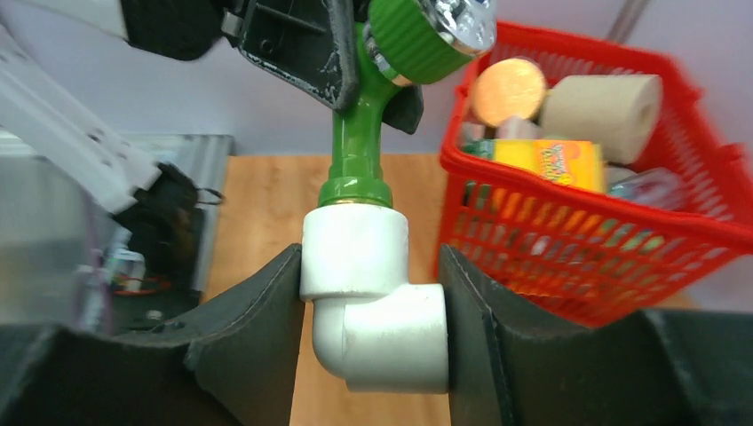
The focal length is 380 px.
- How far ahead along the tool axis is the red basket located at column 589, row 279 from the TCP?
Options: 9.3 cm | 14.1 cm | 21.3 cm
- 14.1 cm
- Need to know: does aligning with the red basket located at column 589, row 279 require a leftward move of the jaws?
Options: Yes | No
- No
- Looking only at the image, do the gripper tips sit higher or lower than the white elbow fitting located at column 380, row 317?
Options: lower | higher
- higher
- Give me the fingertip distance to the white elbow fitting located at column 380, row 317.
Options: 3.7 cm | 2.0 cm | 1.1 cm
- 3.7 cm
